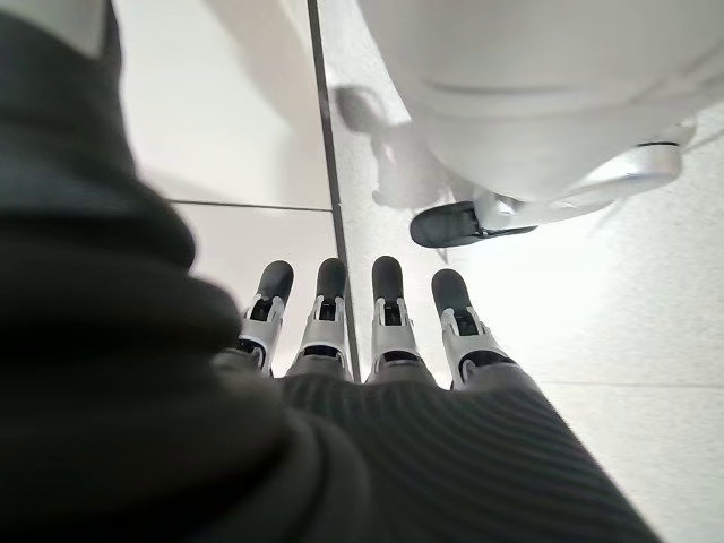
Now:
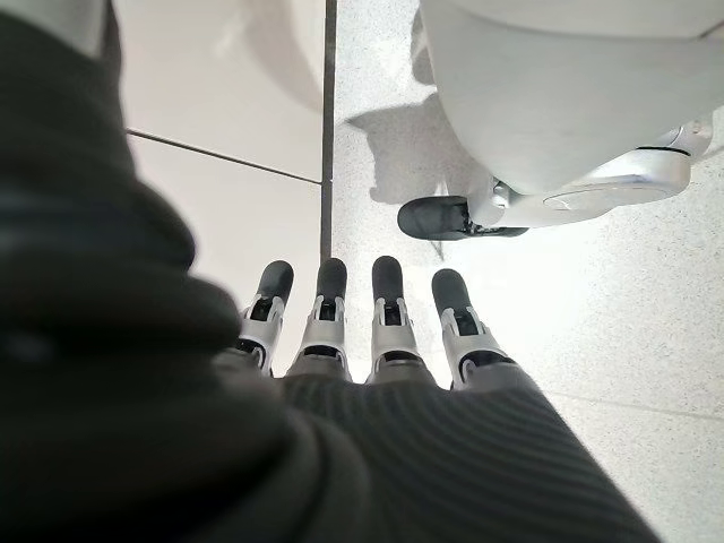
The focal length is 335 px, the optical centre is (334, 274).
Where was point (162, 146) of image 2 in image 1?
[187, 206]
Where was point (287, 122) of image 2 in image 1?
[292, 161]
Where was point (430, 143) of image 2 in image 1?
[429, 155]
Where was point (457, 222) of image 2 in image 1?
[468, 227]
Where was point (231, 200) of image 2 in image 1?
[251, 242]
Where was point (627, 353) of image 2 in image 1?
[663, 332]
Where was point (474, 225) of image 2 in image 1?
[484, 229]
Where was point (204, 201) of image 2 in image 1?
[227, 248]
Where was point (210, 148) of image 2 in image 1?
[227, 200]
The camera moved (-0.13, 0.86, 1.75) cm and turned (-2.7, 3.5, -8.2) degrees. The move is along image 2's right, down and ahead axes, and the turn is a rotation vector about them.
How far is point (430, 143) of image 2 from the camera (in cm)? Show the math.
Same point in image 1: (429, 155)
Lens distortion: small
Without the rotation = (429, 155) rotated by (2.7, -3.5, 8.2) degrees = (426, 153)
Shift in y = 153 - 143 = 10 px
Pixels from centre = 153 - 274 = -121 px
Depth = (focal length * move down - pixels from centre * move ahead) / shift = (335 * 0.86 - (-121) * 1.75) / 10 = (288.1 - (-211.75)) / 10 = 499.85 / 10 = 50.0 cm
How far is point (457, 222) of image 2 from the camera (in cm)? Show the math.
Same point in image 1: (468, 227)
Lens distortion: small
Without the rotation = (468, 227) rotated by (2.7, -3.5, 8.2) degrees = (452, 230)
Shift in y = 230 - 222 = 8 px, too small to triangulate
Estimated depth: about 47.3 cm
